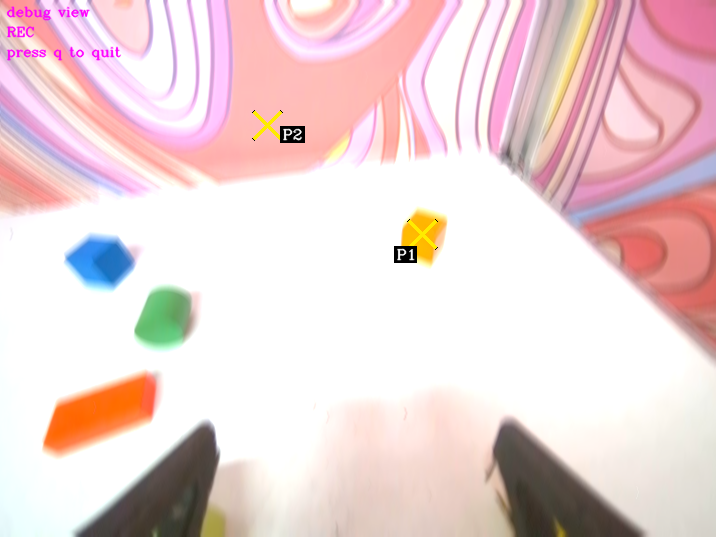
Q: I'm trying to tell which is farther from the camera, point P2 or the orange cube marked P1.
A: Point P2.
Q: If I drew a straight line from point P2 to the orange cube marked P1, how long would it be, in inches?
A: 10.5 inches.
